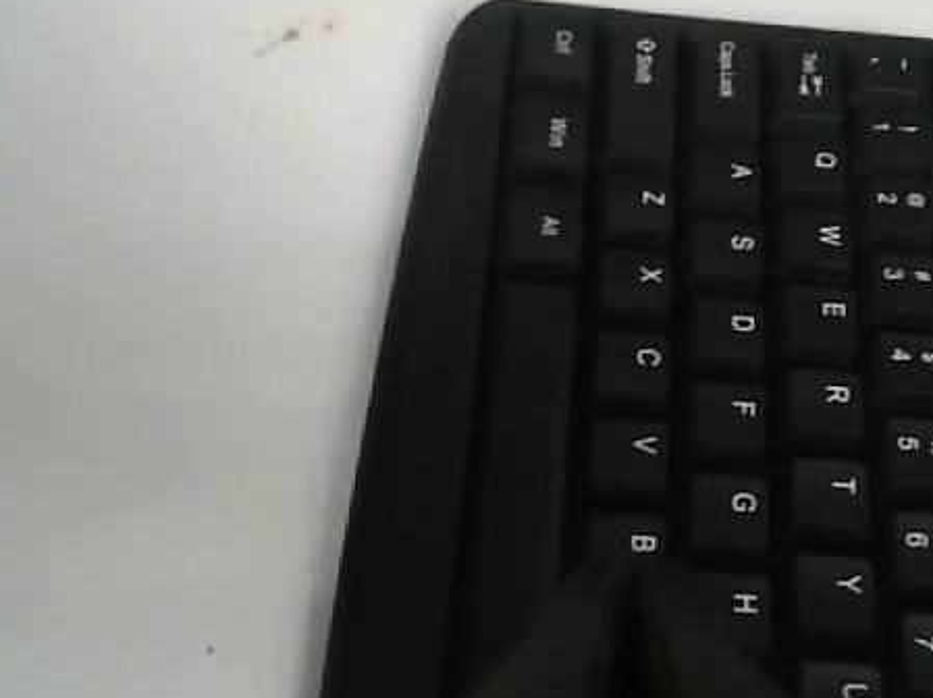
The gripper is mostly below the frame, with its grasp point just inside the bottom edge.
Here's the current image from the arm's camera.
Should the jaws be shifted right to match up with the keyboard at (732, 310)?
yes
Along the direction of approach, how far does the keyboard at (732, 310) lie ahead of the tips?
0.101 m more.
